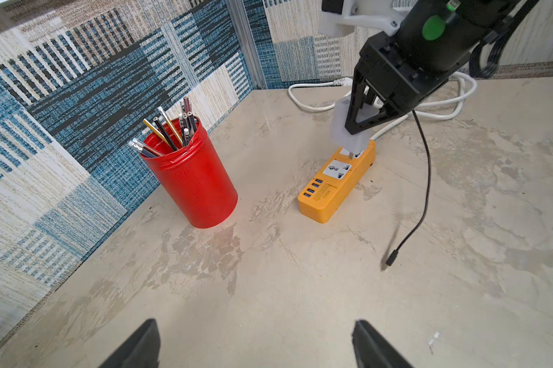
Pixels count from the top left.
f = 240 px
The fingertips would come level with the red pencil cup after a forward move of 26.9 centimeters.
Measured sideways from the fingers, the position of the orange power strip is 12.3 centimeters to the right.
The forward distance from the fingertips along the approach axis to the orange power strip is 27.8 centimeters.
